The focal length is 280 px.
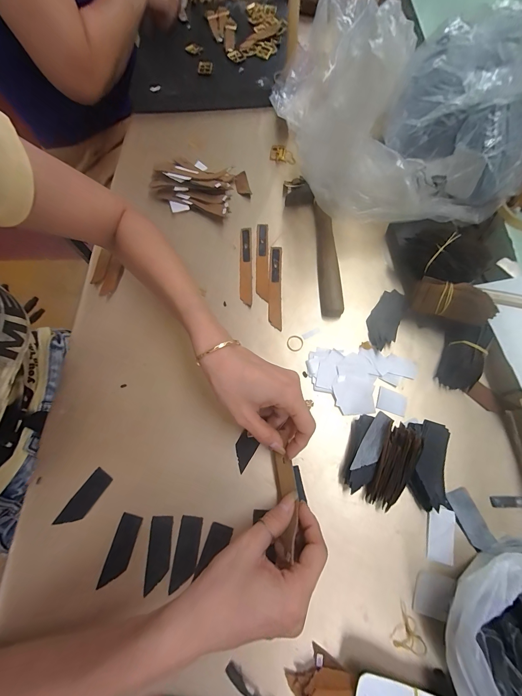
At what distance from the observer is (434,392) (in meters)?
0.322

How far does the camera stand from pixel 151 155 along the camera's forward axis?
52.6 centimetres

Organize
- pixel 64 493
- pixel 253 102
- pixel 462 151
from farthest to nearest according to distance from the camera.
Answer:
pixel 253 102, pixel 462 151, pixel 64 493

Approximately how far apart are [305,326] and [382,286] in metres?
0.119

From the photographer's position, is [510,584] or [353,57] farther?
[353,57]

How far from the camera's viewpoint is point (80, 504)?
29.5 centimetres

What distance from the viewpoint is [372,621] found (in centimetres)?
25.5

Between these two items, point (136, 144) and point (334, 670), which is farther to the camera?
point (136, 144)

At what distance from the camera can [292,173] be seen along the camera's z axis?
0.447 meters

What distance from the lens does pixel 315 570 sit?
8.42 inches

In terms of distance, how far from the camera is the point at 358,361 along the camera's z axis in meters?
0.331

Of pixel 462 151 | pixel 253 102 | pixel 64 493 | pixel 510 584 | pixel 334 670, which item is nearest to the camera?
pixel 510 584

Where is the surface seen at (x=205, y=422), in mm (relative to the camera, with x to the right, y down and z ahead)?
(-65, 86, 324)

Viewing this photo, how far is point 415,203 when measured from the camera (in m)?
0.343

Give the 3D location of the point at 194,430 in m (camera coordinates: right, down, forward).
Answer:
(-0.077, 0.095, 0.323)

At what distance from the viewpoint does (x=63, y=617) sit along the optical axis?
0.835 feet

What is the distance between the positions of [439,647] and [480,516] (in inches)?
4.64

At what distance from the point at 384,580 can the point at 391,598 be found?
0.57 inches

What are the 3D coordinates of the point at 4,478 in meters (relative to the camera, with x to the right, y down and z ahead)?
(-0.301, 0.154, 0.327)

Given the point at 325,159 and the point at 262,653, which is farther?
the point at 325,159

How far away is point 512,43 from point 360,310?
0.329 m

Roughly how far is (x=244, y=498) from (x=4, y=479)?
0.939 feet

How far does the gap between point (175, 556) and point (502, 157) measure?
1.842ft
